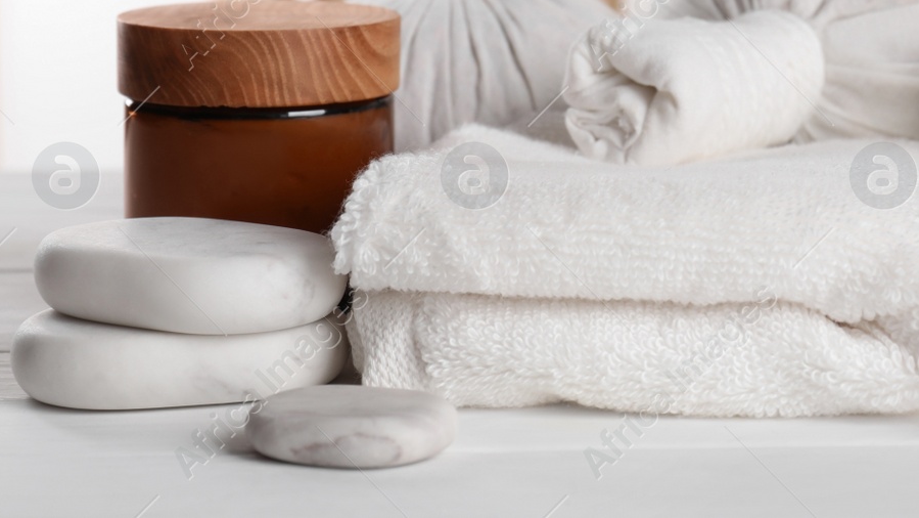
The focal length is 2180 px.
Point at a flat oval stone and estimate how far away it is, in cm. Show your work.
Location: (167, 362)
Endpoints: (9, 362), (343, 362)
Apparent size = 343 - 9 = 334 px
Actual size: about 8.4 cm
Distance from the camera = focal length * actual size / apparent size = 2180 * 8.4 / 334 = 54.8 cm
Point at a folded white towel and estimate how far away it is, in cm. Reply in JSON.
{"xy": [672, 274], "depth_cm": 54.4}
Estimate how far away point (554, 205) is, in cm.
55.8
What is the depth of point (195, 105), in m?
0.60
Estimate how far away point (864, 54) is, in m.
0.68
